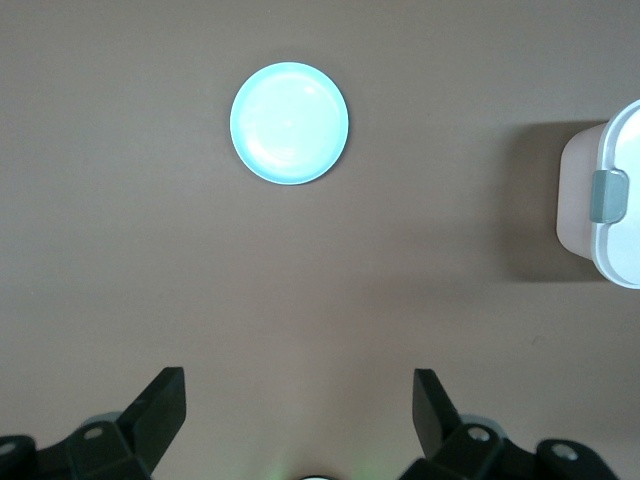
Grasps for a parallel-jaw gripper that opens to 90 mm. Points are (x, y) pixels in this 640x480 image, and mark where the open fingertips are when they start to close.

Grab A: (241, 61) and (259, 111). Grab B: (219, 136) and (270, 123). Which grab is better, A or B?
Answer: B

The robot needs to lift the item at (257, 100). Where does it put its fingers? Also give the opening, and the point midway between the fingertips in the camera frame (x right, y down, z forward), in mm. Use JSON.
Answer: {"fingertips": [[240, 166], [267, 145]], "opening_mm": 55, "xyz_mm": [-112, -142, 625]}

